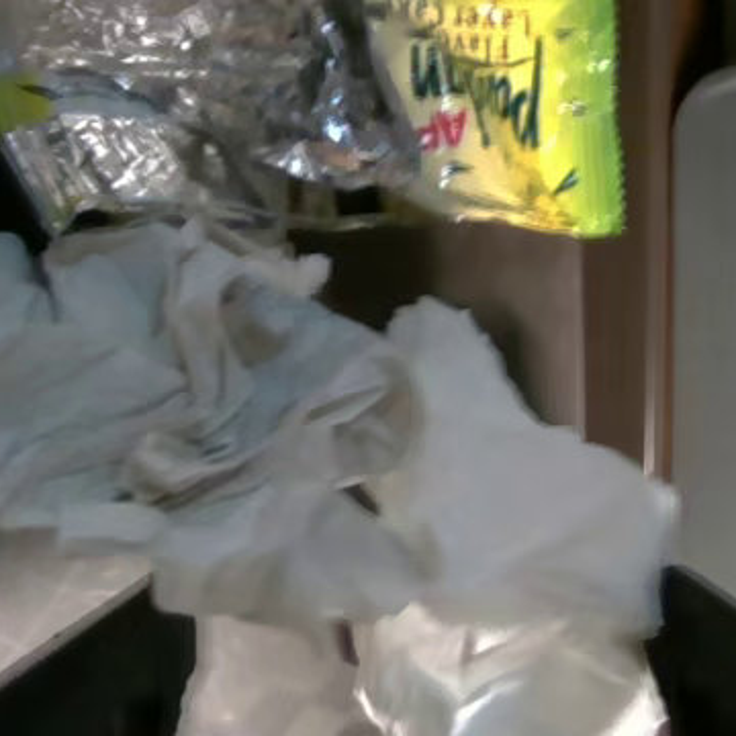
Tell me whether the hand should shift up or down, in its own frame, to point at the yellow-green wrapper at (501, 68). Up
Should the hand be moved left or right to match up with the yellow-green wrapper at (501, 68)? Right
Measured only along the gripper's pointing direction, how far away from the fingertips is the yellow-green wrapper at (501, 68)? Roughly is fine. Approx. 3in
